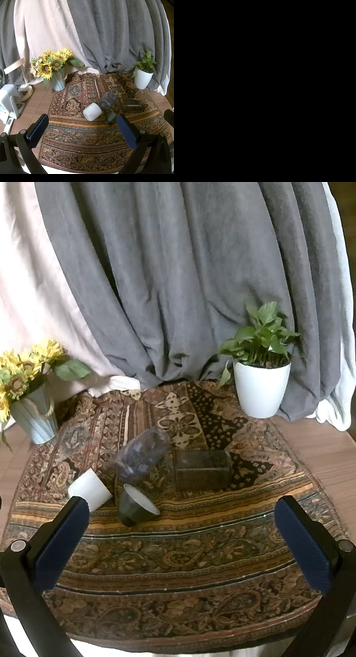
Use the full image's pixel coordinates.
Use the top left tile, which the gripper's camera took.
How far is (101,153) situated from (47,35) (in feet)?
2.35

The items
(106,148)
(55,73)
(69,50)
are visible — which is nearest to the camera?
(106,148)

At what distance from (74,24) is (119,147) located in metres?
0.75

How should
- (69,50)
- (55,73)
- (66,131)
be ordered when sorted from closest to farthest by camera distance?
(66,131), (55,73), (69,50)

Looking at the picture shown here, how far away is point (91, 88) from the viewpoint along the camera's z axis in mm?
558

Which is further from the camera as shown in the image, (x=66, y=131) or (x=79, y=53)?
(x=79, y=53)

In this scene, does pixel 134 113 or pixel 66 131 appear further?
pixel 134 113

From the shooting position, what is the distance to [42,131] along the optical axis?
0.08 m

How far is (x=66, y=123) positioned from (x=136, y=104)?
35.1 cm

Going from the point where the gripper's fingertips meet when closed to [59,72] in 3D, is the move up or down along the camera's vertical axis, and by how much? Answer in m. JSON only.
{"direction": "up", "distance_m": 0.128}

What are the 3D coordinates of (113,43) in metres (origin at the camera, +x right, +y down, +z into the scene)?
(0.190, -0.307, 0.493)

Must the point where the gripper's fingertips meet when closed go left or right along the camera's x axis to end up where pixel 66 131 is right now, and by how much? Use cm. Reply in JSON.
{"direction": "left", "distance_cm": 8.2}

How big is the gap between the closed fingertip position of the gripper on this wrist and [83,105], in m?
0.31

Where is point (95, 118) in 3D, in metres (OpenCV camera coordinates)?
(0.040, 0.139, 0.346)

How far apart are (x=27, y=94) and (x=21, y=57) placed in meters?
0.32

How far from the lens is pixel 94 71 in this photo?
655mm

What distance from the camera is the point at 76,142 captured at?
27.5 cm

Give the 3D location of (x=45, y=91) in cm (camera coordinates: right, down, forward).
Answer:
(-31.3, 3.0, 56.0)

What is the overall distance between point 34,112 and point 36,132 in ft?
1.42

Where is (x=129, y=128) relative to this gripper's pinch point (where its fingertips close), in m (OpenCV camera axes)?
(0.053, 0.003, -0.058)

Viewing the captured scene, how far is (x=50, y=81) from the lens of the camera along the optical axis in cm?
49.5

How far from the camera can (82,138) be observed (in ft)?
0.95

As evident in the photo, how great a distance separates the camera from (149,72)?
0.43 metres

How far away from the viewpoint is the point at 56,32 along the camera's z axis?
425mm

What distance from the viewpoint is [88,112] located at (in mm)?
333

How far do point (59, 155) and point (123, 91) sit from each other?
514 mm

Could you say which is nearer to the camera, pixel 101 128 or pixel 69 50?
pixel 101 128
